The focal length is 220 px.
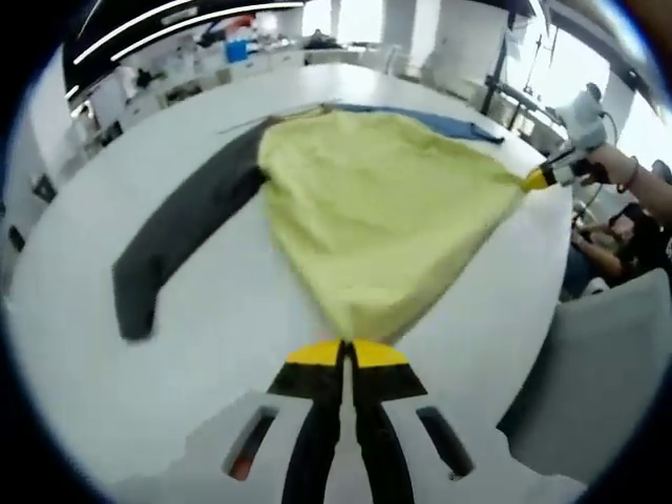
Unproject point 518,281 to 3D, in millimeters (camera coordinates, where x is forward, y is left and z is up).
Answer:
(181, -183, -36)

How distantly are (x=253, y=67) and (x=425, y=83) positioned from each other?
2567mm

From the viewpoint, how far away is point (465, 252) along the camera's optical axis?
18.9 cm

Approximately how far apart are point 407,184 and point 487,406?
0.743 ft

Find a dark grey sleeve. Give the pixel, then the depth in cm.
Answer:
[179,236], 19.2 cm

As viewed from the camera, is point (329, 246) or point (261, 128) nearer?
point (329, 246)

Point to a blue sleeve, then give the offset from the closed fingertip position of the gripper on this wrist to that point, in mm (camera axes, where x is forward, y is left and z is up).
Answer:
(446,123), offset (285, -233, 331)

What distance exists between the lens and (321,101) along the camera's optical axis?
43.2 cm

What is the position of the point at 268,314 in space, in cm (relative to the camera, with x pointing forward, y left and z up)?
(15.6, 5.8, -5.0)

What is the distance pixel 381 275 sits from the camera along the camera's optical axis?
15.0 cm

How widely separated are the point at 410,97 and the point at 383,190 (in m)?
0.507

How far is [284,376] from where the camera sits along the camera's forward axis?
0.077m

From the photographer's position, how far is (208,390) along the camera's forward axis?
0.115 meters

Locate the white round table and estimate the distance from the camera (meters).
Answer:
(210, 347), 0.135 meters

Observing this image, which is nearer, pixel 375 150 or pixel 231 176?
pixel 231 176

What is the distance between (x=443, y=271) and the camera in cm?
16.6

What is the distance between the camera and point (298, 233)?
176mm

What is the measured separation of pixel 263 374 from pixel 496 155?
50.4 centimetres

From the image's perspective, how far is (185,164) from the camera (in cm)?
27.6

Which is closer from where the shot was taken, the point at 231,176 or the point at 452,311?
the point at 452,311

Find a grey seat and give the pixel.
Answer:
[599, 368]
